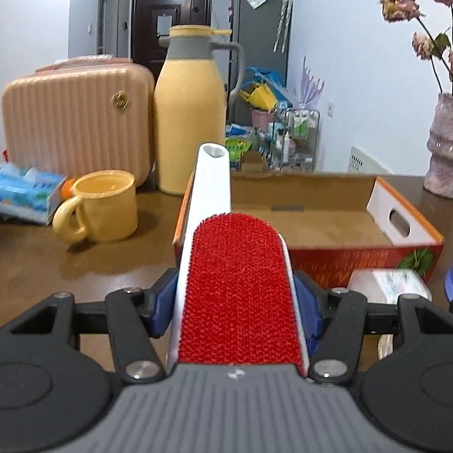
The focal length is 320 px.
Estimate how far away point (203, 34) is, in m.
0.523
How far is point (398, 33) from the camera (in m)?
1.144
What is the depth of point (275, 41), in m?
2.875
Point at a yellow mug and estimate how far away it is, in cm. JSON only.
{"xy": [102, 207], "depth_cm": 41.8}
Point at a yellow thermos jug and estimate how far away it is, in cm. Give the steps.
Location: (190, 112)
Endpoints: (154, 102), (226, 119)
Apparent size = √((226 - 154)² + (119 - 102)²) = 74 px
Actual size ≈ 13.9 cm
Distance = focal length × actual size / apparent size = 320 × 13.9 / 74 = 60.1 cm
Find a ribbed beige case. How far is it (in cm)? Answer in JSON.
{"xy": [76, 125], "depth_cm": 52.4}
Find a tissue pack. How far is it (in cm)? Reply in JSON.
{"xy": [20, 194], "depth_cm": 43.8}
